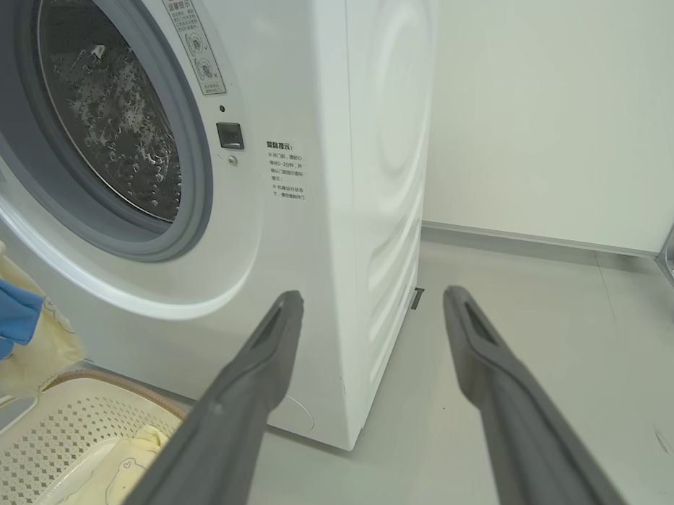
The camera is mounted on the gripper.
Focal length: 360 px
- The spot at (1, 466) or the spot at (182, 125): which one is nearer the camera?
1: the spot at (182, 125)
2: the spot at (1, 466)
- 1: the spot at (182, 125)
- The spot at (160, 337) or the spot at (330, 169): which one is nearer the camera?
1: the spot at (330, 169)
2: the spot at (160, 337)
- 1: the spot at (330, 169)
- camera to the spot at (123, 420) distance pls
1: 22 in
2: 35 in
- 1: 22 in
